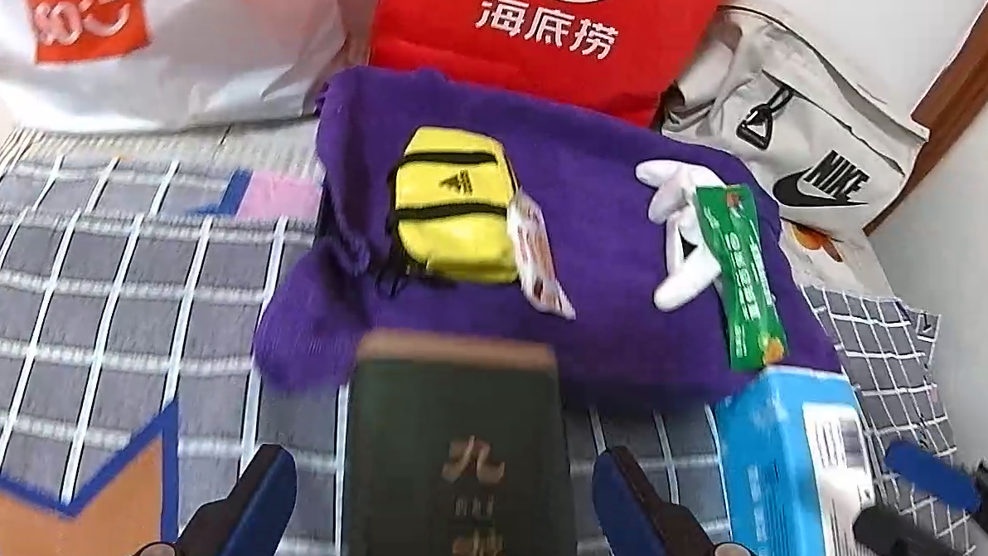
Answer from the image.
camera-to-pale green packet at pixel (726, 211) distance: 30.0 cm
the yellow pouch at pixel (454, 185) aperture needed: 6.0 cm
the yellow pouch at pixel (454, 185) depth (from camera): 27.1 cm
